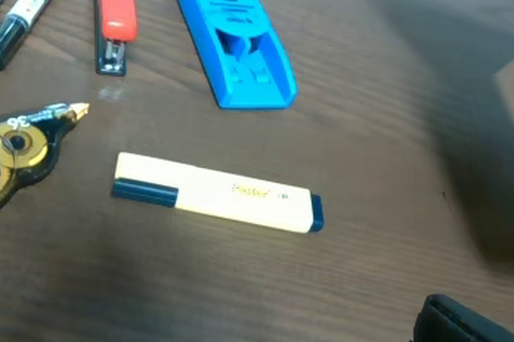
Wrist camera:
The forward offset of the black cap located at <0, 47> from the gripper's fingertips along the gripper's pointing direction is 0.202 metres.
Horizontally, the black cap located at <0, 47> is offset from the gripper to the left.
